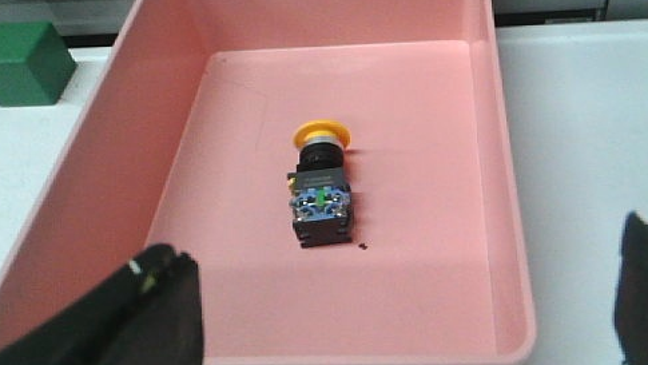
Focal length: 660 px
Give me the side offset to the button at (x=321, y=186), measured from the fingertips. Roughly 4.7 cm to the left.
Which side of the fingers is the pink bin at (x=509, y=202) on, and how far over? 5.0 cm to the right, roughly.
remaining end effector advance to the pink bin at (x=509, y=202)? Around 16.8 cm to go.
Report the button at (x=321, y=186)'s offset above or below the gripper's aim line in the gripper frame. You'd move 11.8 cm down.
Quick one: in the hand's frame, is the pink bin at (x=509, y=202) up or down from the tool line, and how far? It's 7.6 cm down.
